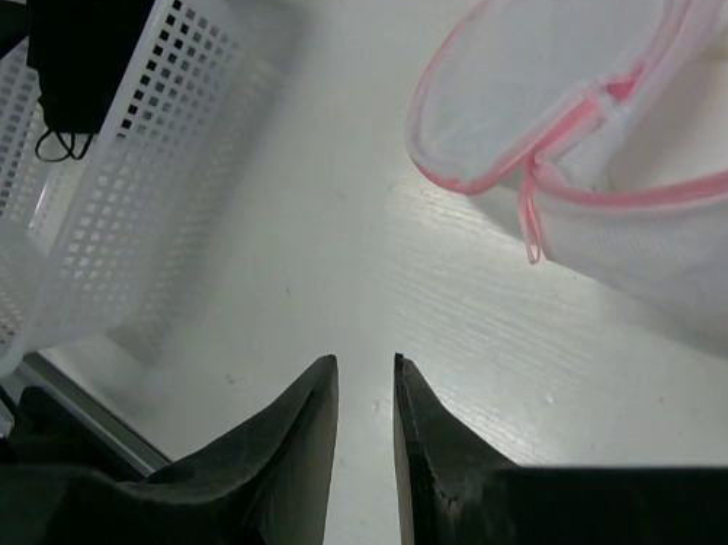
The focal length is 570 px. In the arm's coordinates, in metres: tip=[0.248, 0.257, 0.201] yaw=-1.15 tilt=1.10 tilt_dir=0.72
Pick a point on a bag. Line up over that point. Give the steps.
Bag: at (654, 92)
Going straight down, the gripper lands at: (558, 378)
Error right in the image ≈ 0.064 m
Error up in the image ≈ 0.114 m
Image right, in the arm's axes = (cos(yaw), sin(yaw)) = (cos(-1.15), sin(-1.15)) = (0.408, -0.913)
Image up, in the arm's axes = (-sin(yaw), cos(yaw)) = (0.913, 0.408)
Move = error right * image right + error up * image up = 0.064 * (0.408, -0.913) + 0.114 * (0.913, 0.408) = (0.130, -0.012) m
Target = tip + move = (0.248, 0.257) + (0.130, -0.012) = (0.378, 0.245) m
Distance to move = sqrt(0.130^2 + (-0.012)^2) = 0.131 m
Lined up already (within 0.02 m)? 0.131 >= 0.02, so no
